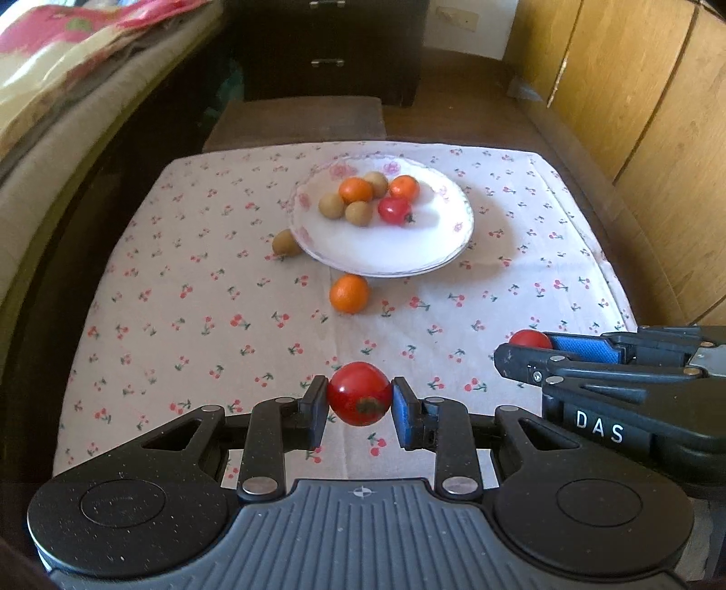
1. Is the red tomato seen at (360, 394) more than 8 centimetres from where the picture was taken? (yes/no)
yes
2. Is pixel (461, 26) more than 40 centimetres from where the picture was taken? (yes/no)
yes
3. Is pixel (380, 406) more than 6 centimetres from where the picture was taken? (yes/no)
yes
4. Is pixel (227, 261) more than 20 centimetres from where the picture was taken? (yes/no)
yes
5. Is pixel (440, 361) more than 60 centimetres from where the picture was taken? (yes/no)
no
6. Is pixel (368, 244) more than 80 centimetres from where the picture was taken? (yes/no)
no
